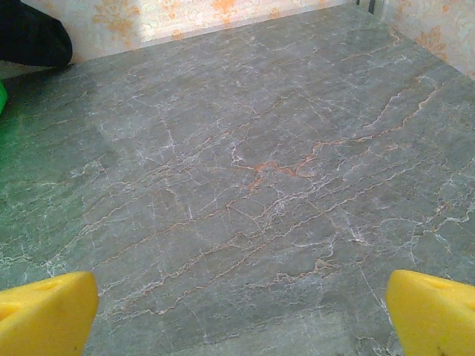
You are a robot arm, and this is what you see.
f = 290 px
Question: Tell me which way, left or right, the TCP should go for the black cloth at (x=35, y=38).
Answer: left

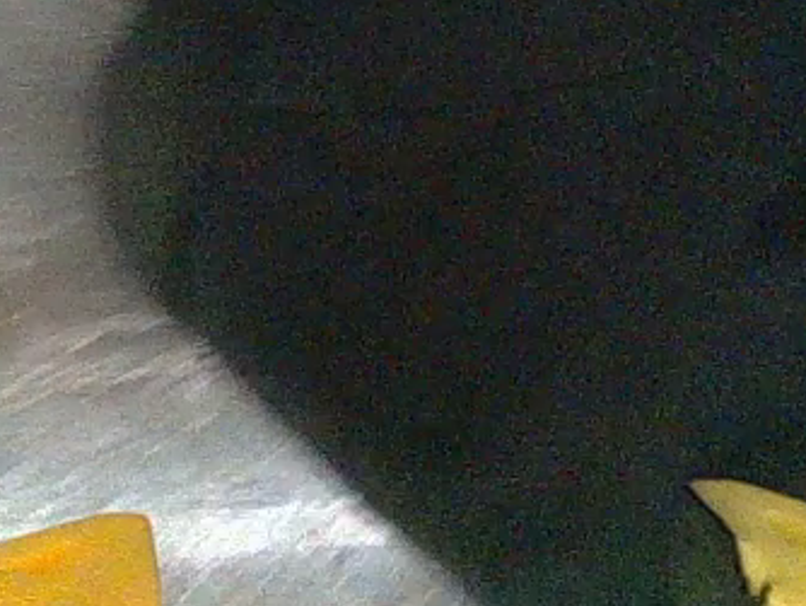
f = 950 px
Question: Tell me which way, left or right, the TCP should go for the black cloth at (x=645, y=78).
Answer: right

